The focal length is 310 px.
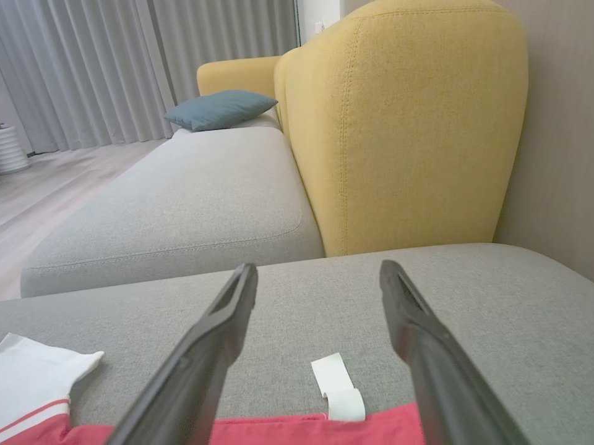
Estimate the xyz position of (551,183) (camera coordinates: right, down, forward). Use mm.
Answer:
(377, -58, 429)

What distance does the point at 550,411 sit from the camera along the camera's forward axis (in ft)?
0.611

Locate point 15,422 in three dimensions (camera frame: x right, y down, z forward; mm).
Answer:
(-210, 149, 216)

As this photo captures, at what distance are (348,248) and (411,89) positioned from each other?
25.8cm

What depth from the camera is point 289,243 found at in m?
0.567

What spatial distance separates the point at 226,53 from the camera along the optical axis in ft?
10.693

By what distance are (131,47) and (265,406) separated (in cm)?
382.6

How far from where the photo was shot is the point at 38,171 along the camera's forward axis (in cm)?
272.6

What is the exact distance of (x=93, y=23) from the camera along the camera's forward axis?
3.052m

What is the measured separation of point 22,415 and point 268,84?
8.705 feet

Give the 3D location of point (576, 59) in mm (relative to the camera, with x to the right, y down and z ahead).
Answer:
(361, -213, 375)

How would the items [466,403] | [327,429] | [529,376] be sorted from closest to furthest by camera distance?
[466,403] < [327,429] < [529,376]

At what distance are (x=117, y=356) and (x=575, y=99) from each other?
1.995 feet

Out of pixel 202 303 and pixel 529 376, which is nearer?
pixel 529 376

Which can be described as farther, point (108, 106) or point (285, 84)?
point (108, 106)

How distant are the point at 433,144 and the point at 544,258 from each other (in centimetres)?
21.7

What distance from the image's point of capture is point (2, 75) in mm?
3137

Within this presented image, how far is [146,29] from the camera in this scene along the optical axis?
3105 mm

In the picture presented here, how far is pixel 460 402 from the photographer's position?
5.8 cm

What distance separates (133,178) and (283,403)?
0.813 meters

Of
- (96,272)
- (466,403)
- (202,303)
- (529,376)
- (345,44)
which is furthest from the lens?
(96,272)

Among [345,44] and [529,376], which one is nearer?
[529,376]

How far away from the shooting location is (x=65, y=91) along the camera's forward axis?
324.5cm
